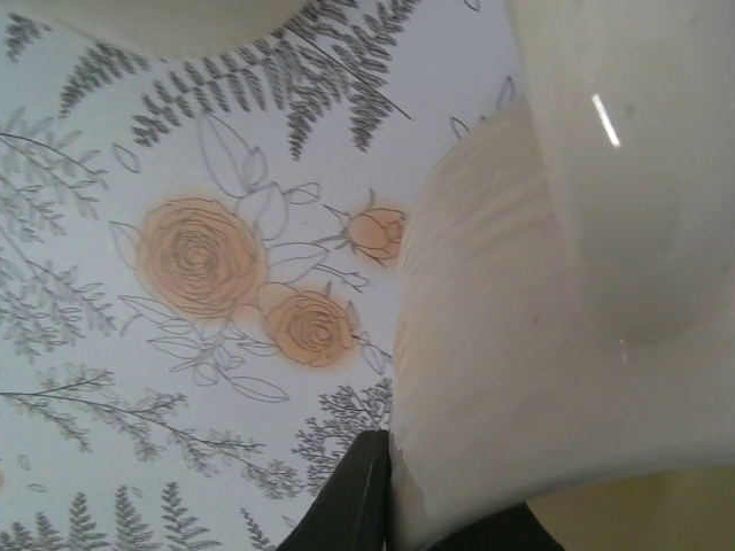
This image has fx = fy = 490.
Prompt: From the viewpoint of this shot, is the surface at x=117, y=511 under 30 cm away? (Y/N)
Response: Y

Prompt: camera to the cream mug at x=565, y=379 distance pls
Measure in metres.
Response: The cream mug at x=565, y=379 sits about 0.067 m away.

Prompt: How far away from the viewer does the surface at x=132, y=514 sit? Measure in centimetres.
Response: About 20.1 cm from the camera.

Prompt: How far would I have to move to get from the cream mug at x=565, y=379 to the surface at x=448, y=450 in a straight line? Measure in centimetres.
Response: It comes to 2.0 cm.

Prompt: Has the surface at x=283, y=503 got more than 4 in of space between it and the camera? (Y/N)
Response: Y

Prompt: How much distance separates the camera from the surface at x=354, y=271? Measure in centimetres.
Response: Somewhere near 15.5 cm.

